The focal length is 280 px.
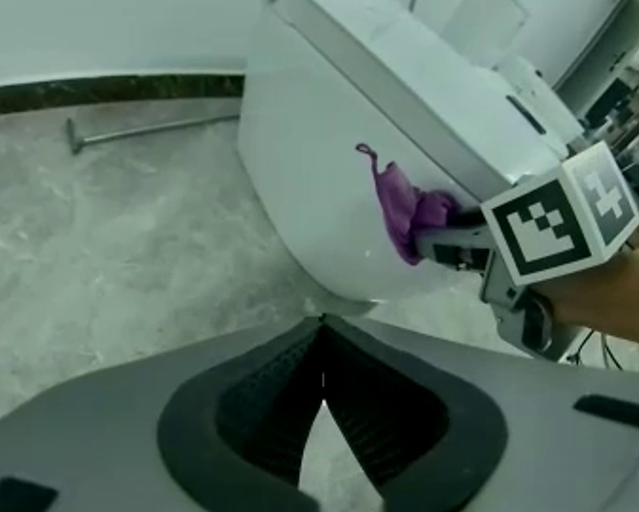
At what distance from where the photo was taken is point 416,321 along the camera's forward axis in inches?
29.84

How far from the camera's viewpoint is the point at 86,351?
434 mm

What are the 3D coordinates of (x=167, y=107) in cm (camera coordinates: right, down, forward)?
(-48.2, -44.4, 74.4)

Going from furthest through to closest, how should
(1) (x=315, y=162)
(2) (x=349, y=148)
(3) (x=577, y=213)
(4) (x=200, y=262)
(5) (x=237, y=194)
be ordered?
(5) (x=237, y=194) → (4) (x=200, y=262) → (1) (x=315, y=162) → (2) (x=349, y=148) → (3) (x=577, y=213)

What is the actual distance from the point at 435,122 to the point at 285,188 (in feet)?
1.249

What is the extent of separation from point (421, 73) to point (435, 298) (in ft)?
2.103

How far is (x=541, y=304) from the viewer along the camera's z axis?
20.8cm

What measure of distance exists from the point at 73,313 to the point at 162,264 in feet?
0.648

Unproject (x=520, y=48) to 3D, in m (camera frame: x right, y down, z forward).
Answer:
(1.544, -1.439, 1.501)

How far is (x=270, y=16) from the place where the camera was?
40.8 cm

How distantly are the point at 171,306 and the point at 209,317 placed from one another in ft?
0.252

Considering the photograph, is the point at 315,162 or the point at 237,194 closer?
the point at 315,162

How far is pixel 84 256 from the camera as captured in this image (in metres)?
0.490

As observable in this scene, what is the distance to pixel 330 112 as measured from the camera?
0.404m

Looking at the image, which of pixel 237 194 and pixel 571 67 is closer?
pixel 237 194

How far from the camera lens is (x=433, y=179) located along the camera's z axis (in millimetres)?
330

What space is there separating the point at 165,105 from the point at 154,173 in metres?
0.294

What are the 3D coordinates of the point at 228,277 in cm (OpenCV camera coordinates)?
(-19.3, 5.1, 61.0)

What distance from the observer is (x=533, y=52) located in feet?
5.397

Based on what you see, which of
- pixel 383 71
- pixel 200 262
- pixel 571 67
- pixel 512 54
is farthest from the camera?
pixel 571 67

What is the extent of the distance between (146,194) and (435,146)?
2.044 ft

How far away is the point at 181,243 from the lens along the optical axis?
59.4cm

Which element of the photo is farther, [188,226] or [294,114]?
[188,226]
